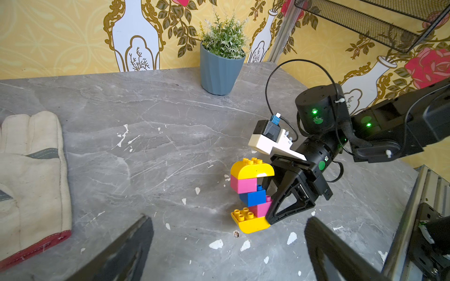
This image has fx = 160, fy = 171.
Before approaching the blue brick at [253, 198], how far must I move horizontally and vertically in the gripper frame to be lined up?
4.0 cm right, 9.3 cm down

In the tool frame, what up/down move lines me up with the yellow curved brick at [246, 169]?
4.7 cm down

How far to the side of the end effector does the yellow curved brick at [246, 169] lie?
2.7 cm right

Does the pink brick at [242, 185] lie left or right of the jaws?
right

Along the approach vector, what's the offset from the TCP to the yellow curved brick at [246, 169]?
11.1 cm

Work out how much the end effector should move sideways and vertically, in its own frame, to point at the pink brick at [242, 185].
2.3 cm right, 6.9 cm down

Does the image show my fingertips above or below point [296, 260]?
above

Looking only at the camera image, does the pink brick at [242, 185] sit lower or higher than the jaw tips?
higher

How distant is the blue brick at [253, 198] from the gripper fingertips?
14.5 cm

